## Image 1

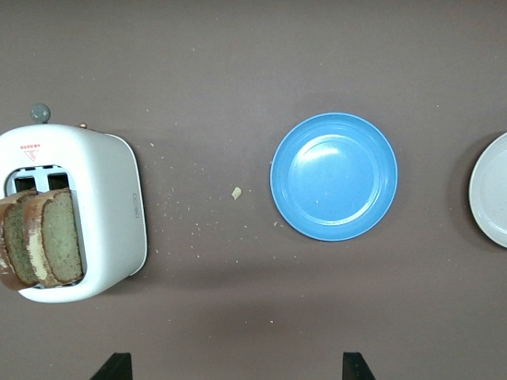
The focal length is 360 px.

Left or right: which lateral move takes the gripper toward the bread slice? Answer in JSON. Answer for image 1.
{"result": "left"}
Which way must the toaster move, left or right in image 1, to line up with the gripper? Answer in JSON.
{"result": "right"}
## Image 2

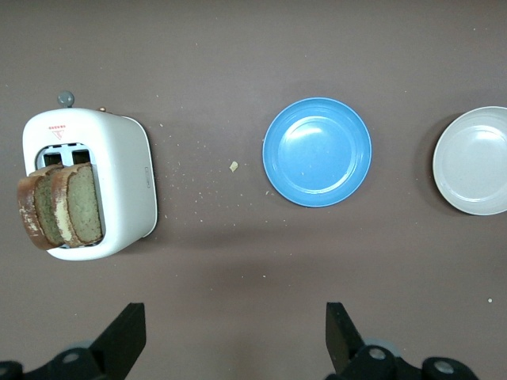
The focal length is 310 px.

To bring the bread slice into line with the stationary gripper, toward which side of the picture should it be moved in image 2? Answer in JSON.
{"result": "right"}
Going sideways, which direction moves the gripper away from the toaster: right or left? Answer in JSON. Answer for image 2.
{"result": "right"}
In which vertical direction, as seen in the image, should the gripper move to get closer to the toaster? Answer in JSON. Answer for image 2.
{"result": "up"}
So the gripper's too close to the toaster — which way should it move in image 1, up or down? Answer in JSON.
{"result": "down"}
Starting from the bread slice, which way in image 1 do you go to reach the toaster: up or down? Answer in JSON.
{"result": "up"}
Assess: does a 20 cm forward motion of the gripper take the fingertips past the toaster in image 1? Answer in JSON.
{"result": false}
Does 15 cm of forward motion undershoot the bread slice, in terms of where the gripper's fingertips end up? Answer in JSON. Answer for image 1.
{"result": true}
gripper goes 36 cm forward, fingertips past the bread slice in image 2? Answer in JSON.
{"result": true}
